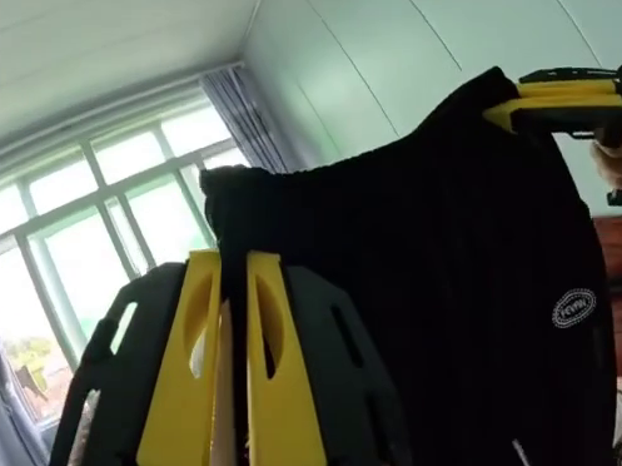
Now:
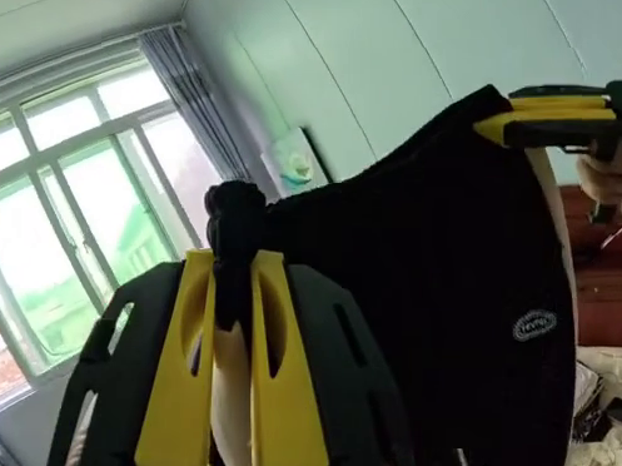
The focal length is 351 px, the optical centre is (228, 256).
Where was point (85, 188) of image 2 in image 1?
[150, 219]
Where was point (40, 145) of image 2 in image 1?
[108, 179]
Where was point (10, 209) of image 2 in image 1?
[77, 236]
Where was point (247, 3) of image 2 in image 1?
[302, 44]
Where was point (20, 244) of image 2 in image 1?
[86, 270]
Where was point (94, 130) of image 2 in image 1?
[159, 166]
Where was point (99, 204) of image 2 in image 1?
[162, 235]
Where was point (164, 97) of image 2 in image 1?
[225, 135]
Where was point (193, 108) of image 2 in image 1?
[253, 145]
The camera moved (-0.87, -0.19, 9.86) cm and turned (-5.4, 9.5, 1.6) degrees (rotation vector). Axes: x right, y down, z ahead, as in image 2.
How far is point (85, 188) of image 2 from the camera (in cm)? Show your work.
Same point in image 1: (150, 219)
Lens distortion: too large to triangulate
Depth by eye: about 277.6 cm
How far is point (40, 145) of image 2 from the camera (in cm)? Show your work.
Same point in image 1: (108, 179)
Lens distortion: too large to triangulate
Depth by eye: about 267.2 cm
